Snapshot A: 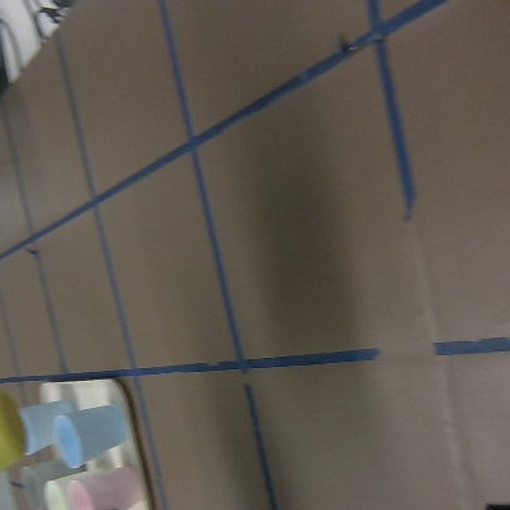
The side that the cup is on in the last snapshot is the left.
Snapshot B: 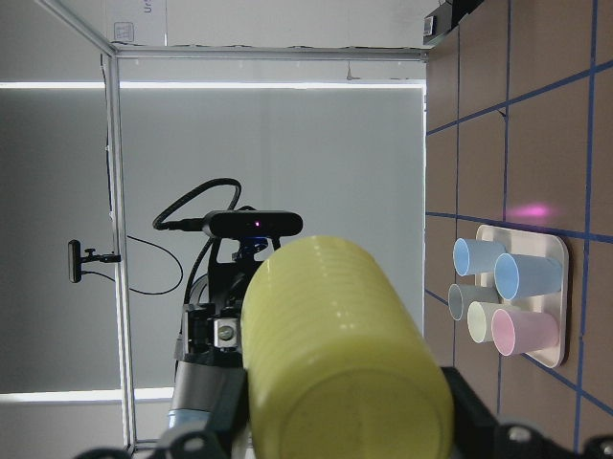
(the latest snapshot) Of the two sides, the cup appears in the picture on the right.
